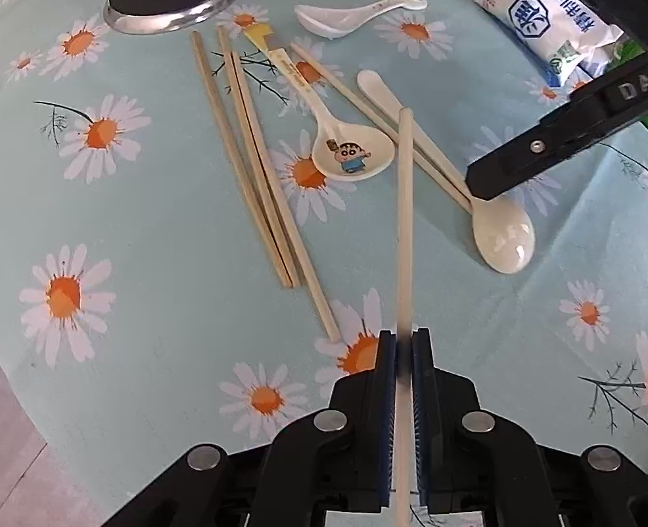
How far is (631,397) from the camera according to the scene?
0.186m

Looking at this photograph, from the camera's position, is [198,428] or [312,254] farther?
[312,254]

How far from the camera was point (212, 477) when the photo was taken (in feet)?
0.223

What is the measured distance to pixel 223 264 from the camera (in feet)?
0.642

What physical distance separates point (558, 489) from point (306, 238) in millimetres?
163

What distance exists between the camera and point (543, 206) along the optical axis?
8.92 inches

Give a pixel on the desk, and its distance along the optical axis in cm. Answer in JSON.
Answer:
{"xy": [154, 276], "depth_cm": 19.0}

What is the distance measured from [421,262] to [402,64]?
14.6cm

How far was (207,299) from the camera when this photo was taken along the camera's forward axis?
189 millimetres

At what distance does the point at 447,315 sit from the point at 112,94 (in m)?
0.246

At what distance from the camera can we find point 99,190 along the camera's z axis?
202mm

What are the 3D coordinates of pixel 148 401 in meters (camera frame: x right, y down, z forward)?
(-0.084, 0.063, 0.170)

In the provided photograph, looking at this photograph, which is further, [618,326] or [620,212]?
[620,212]

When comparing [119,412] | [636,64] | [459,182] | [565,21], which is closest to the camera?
[636,64]

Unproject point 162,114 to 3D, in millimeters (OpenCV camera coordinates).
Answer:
(-101, -86, 222)

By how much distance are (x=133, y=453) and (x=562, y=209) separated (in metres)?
0.281

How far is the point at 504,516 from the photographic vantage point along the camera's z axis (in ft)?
0.171

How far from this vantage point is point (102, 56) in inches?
9.26
